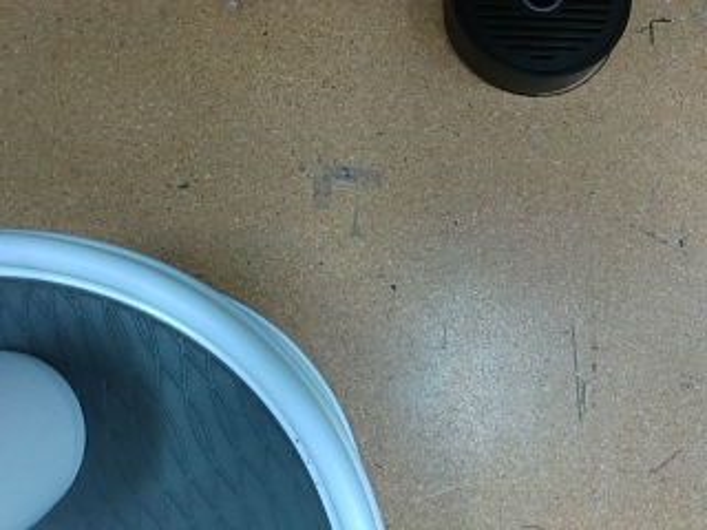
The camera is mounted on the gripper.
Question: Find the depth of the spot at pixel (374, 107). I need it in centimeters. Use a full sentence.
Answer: The spot at pixel (374, 107) appears at a camera distance of 44.9 cm.

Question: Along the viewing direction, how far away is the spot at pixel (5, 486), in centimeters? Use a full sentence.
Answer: The distance between the lens and the spot at pixel (5, 486) is 18.2 cm.

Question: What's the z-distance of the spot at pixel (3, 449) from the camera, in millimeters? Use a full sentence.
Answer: Looking through the camera, the spot at pixel (3, 449) is about 185 mm away.

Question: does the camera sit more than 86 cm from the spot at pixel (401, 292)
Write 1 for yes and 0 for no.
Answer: 0

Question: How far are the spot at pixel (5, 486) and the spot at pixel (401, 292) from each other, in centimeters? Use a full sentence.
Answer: The spot at pixel (401, 292) lies at a distance from the spot at pixel (5, 486) of about 28.4 cm.

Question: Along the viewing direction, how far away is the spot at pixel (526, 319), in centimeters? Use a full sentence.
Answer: In camera coordinates, the spot at pixel (526, 319) has a depth of 44.0 cm.

